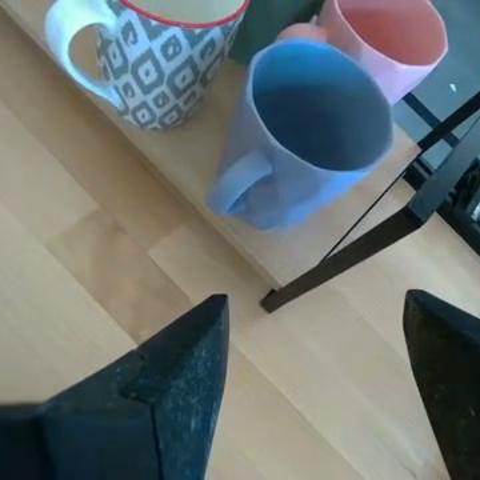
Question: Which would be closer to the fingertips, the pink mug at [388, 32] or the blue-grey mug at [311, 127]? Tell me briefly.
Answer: Closer one's the blue-grey mug.

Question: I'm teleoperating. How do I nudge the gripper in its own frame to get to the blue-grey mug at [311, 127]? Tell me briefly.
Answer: Move 0.010 m right, 0.026 m up and 0.197 m forward.

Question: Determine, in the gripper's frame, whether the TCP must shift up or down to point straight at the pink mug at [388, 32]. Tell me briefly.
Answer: Go up.

